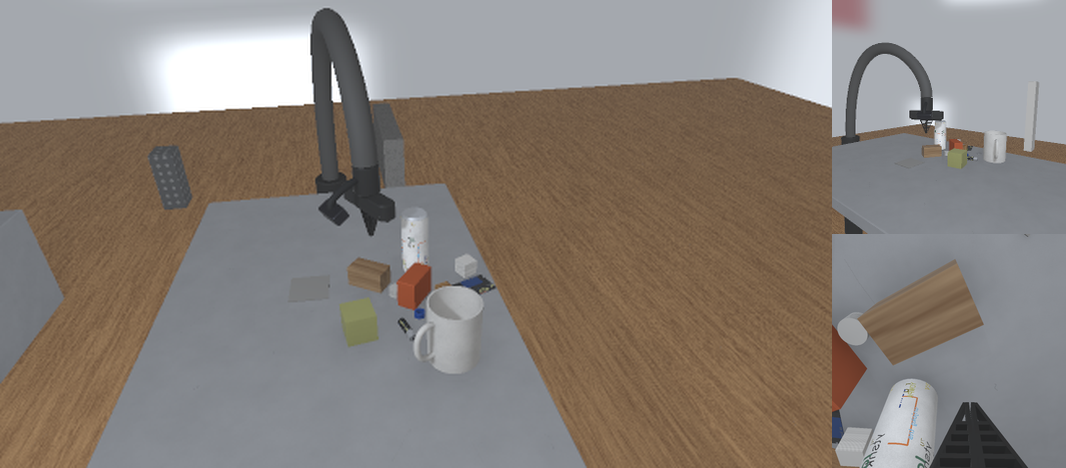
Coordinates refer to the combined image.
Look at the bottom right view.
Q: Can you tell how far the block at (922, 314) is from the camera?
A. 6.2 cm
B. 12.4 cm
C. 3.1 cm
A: B.
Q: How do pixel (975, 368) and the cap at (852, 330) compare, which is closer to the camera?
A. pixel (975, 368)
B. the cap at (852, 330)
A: B.
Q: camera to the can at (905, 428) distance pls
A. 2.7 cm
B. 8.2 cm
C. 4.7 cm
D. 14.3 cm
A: D.
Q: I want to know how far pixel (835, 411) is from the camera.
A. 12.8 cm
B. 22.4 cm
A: B.
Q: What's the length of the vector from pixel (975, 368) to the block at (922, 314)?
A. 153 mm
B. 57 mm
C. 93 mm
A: C.
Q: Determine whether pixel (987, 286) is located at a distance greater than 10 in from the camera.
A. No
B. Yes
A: A.
